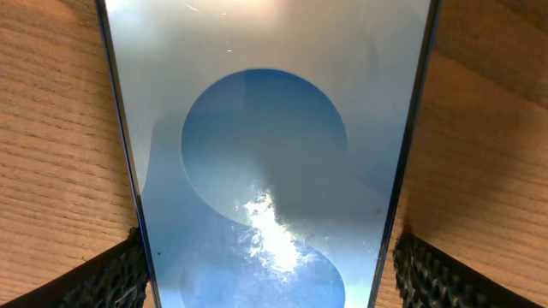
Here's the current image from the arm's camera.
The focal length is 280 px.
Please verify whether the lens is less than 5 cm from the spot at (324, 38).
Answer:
No
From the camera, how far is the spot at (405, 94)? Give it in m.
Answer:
About 0.074 m from the camera.
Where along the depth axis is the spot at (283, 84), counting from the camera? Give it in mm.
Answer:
Close to 72 mm.
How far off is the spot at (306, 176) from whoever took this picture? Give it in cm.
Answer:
Close to 8.1 cm.
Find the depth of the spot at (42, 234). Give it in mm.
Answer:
About 94 mm.
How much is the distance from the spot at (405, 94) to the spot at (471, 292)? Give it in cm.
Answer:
Approximately 5.0 cm.
